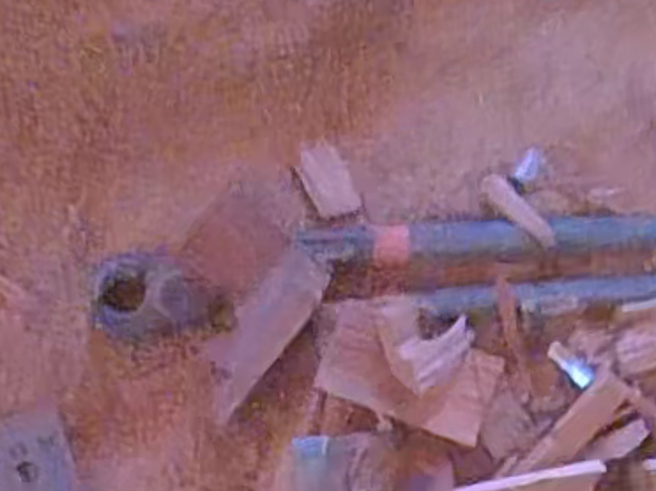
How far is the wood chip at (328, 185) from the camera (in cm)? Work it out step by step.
Edges: (309, 144), (344, 216)
Actual size ≈ 2.8 cm
Size in pixels = √((344 - 309)² + (216 - 144)²) = 80 px
Focal length ≈ 1040 px
Distance = focal length × actual size / size in pixels = 1040 × 2.8 / 80 = 36.4 cm
